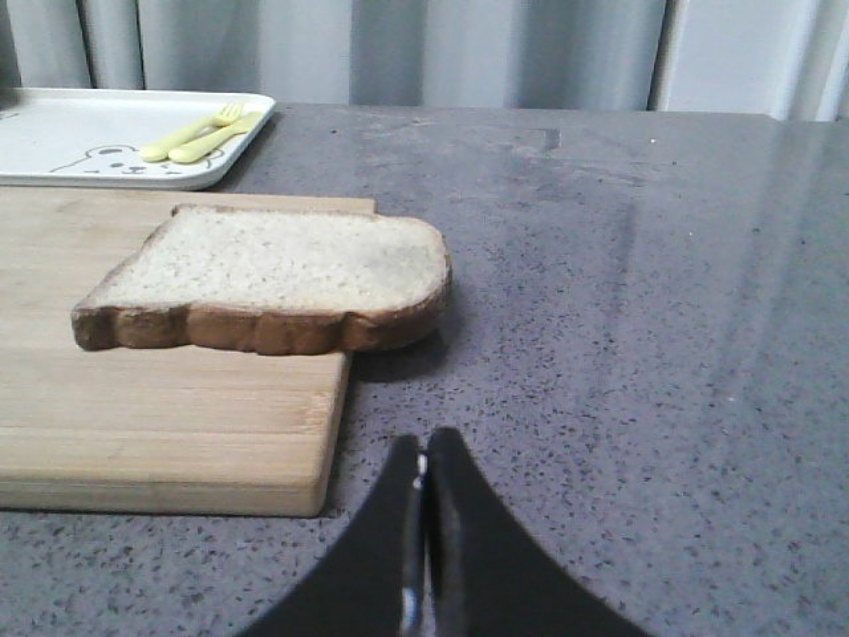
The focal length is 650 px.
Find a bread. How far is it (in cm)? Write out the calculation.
Location: (267, 282)
Opposite edges: (106, 276), (448, 284)
Size in pixels = √((448 - 106)² + (284 - 276)²) = 342 px
Real size ≈ 14.0 cm
Depth = focal length × real size / size in pixels = 650 × 14.0 / 342 = 26.6 cm
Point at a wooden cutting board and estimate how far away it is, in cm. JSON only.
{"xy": [181, 430], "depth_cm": 21.1}
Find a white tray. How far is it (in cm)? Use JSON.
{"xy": [63, 136], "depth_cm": 56.0}
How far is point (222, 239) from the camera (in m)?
0.303
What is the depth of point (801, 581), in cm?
18.6
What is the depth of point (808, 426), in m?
0.247
